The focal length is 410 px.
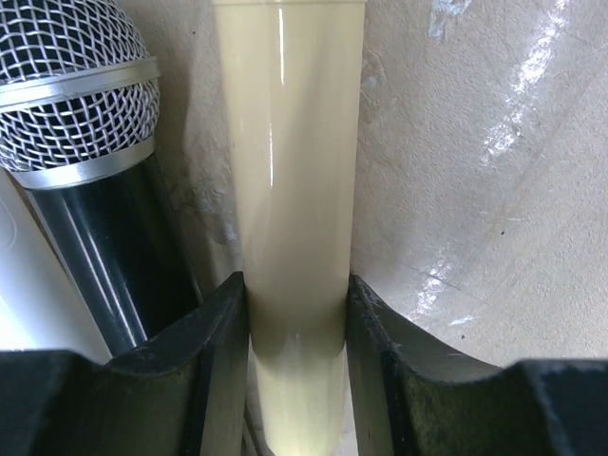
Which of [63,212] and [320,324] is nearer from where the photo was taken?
[63,212]

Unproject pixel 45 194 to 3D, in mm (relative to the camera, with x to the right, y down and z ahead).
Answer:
(-64, -8, 100)

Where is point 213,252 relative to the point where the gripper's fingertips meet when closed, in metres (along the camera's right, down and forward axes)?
(-0.031, -0.019, 0.005)

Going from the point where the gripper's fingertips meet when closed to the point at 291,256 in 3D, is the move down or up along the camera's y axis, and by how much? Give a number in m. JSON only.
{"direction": "up", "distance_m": 0.020}

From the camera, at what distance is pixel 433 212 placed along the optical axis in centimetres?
13.5

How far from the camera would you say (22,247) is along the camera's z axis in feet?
0.440

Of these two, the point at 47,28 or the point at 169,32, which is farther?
the point at 169,32

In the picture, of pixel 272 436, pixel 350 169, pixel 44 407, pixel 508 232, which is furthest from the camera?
pixel 272 436

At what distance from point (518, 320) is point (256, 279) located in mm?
97

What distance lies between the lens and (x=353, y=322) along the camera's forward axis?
0.409ft

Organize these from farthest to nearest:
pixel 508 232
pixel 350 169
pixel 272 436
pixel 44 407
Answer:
pixel 272 436 > pixel 508 232 > pixel 350 169 > pixel 44 407

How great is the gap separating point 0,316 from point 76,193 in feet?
0.237

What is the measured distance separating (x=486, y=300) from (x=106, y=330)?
0.127m

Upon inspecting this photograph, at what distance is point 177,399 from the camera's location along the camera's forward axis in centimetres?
7.1

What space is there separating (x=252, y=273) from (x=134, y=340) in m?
0.041

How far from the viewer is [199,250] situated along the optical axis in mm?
154

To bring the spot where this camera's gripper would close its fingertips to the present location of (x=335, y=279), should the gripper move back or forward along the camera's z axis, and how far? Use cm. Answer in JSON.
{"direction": "back", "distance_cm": 2.6}

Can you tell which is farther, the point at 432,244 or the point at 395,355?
the point at 432,244

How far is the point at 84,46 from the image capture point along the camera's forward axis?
0.289ft

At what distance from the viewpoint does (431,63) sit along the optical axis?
11.7 cm

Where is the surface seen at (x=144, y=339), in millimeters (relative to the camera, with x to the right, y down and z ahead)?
(-48, 33, 122)

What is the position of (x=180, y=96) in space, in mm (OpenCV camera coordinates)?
(-39, -42, 131)

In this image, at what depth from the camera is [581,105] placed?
0.382 feet

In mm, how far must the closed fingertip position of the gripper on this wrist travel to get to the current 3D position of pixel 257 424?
81

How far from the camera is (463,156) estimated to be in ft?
0.416

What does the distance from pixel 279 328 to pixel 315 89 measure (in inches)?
2.79
